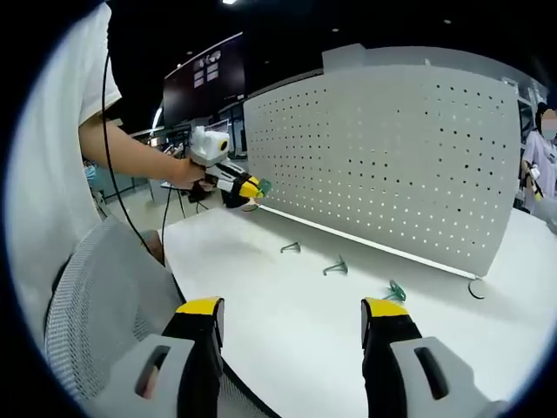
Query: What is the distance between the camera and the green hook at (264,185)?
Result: 14.3 inches
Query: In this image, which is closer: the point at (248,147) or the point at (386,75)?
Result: The point at (386,75)
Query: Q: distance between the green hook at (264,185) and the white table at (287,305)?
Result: 9.0 inches
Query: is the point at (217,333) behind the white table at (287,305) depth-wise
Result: No
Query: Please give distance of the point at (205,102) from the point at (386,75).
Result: 30.1 inches
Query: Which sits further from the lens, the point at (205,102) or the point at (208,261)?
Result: The point at (205,102)
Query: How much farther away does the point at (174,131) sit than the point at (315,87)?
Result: 146.2 inches
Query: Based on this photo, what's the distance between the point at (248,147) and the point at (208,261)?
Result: 15.4 inches
